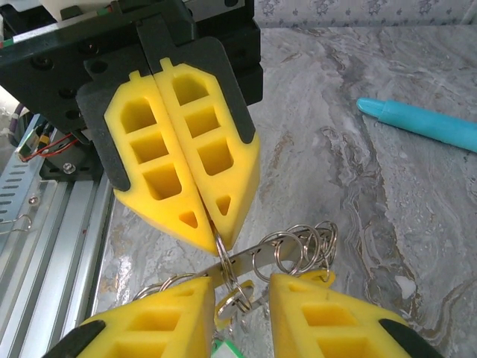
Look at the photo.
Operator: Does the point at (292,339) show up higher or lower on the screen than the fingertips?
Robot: In the 2D image, the point at (292,339) appears lower than the fingertips.
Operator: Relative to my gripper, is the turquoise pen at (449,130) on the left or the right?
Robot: Measured against the claw, the turquoise pen lies right.
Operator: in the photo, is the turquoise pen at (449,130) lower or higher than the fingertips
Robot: In the photo, the turquoise pen at (449,130) appears higher than the fingertips.
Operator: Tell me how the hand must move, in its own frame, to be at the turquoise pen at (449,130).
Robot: It's 27.2 cm to the right, 2.9 cm down and 29.3 cm forward in the gripper's frame.
